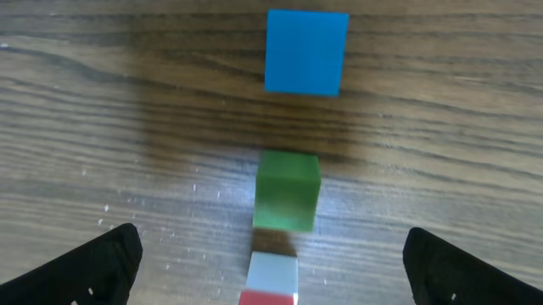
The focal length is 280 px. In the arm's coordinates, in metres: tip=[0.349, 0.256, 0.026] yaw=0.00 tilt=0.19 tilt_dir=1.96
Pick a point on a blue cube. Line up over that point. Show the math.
Blue cube: pixel (305, 51)
Going straight down, the gripper lands at: (274, 217)
Gap right in the picture ~ 0.009 m
Gap up in the picture ~ 0.064 m
Picture right, in the arm's axes = (cos(yaw), sin(yaw)) = (cos(0.00), sin(0.00)) = (1.000, 0.000)
Picture up, in the arm's axes = (-sin(yaw), cos(yaw)) = (0.000, 1.000)
Move = gap right * picture right + gap up * picture up = 0.009 * (1.000, 0.000) + 0.064 * (0.000, 1.000) = (0.009, 0.064) m
Goal = tip + move = (0.349, 0.256) + (0.009, 0.064) = (0.358, 0.320) m
Distance to move = sqrt(0.009**2 + 0.064**2) = 0.065 m
Lined up before moving (within 0.02 m)? 0.065 >= 0.02, so no
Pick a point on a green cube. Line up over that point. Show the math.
Green cube: pixel (288, 191)
Going straight down, the gripper lands at: (274, 217)
Gap right in the picture ~ 0.005 m
Gap up in the picture ~ 0.012 m
Picture right, in the arm's axes = (cos(yaw), sin(yaw)) = (cos(0.00), sin(0.00)) = (1.000, 0.000)
Picture up, in the arm's axes = (-sin(yaw), cos(yaw)) = (0.000, 1.000)
Move = gap right * picture right + gap up * picture up = 0.005 * (1.000, 0.000) + 0.012 * (0.000, 1.000) = (0.005, 0.012) m
Goal = tip + move = (0.349, 0.256) + (0.005, 0.012) = (0.354, 0.268) m
Distance to move = sqrt(0.005**2 + 0.012**2) = 0.013 m
Lined up before moving (within 0.02 m)? 0.013 < 0.02, so yes
